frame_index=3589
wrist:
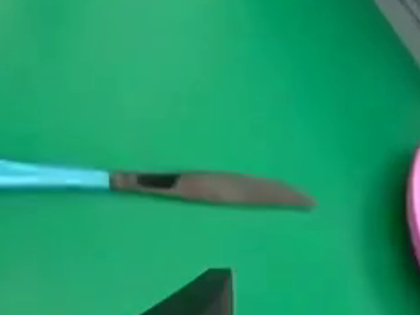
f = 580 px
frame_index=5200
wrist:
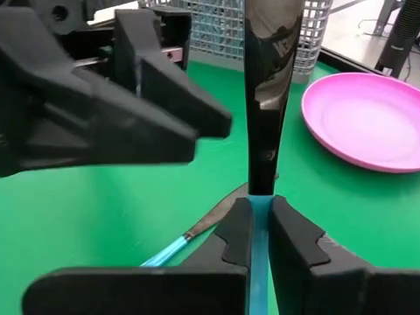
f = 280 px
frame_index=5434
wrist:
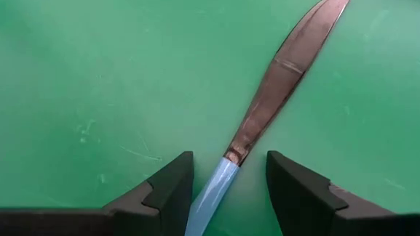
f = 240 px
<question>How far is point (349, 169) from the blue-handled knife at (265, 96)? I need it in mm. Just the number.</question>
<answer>46</answer>
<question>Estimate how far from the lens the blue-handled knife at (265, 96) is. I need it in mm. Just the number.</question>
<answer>106</answer>
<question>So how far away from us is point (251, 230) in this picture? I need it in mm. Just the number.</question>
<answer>89</answer>
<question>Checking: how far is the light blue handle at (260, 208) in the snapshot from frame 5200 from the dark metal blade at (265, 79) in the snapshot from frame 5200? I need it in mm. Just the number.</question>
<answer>43</answer>
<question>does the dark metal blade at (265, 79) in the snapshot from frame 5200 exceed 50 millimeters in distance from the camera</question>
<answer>yes</answer>
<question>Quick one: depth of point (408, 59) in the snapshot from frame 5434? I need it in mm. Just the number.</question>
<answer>116</answer>
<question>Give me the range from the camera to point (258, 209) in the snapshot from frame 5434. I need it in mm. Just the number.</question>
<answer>92</answer>
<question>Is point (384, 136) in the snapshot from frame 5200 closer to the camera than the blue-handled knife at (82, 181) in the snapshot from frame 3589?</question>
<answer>no</answer>
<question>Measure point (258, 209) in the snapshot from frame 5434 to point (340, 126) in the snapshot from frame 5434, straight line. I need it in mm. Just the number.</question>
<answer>51</answer>
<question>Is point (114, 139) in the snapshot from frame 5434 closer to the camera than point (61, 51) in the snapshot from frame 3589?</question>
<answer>yes</answer>
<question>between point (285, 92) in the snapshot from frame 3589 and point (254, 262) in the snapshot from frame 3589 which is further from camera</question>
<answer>point (285, 92) in the snapshot from frame 3589</answer>
